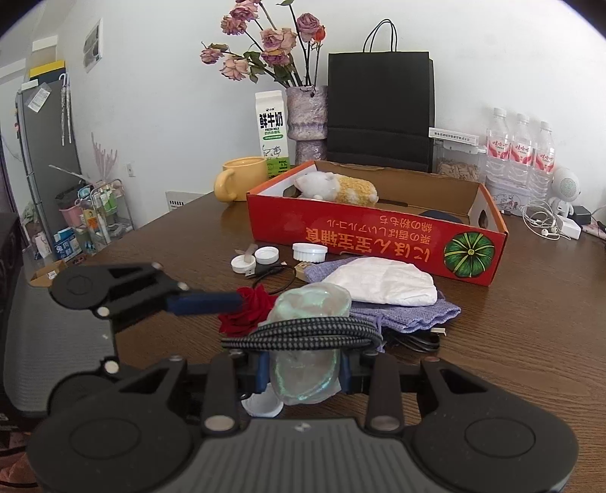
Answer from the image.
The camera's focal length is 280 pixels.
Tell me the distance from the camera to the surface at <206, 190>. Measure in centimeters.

112.8 cm

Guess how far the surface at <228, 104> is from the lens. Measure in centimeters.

85.3 cm

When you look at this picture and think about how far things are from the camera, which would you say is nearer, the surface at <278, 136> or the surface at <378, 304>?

the surface at <378, 304>

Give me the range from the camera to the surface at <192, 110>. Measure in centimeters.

94.3 cm

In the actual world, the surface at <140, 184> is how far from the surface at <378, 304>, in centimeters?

164.3 cm

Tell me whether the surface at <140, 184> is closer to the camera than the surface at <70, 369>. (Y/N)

N

